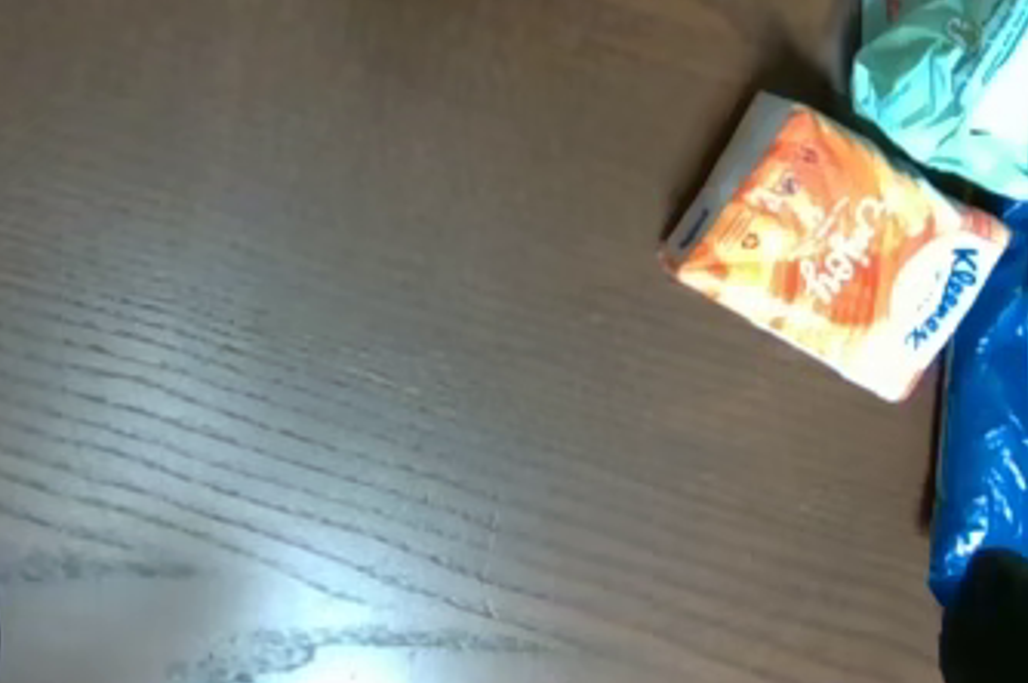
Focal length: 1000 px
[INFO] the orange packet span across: 5.1 cm.
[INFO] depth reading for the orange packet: 24.7 cm.
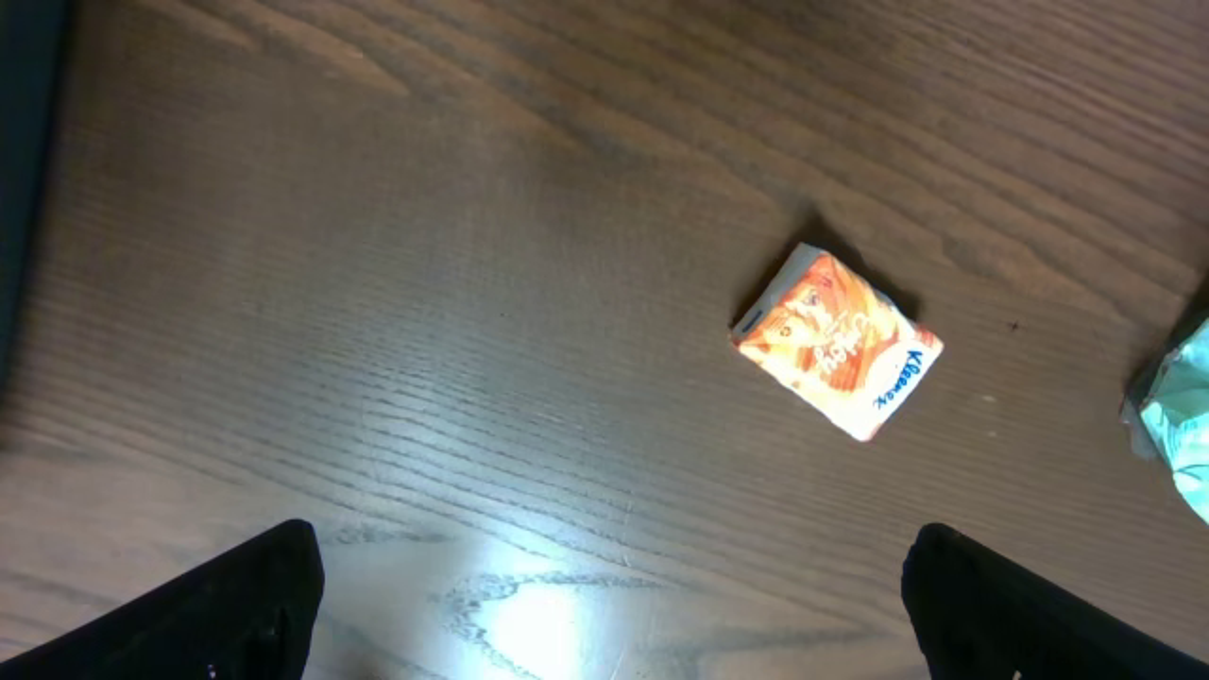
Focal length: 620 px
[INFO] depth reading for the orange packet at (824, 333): 24.7 cm.
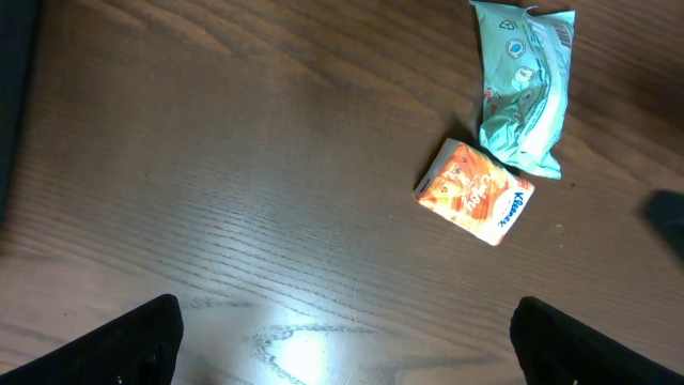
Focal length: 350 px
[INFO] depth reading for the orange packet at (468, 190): 24.7 cm.
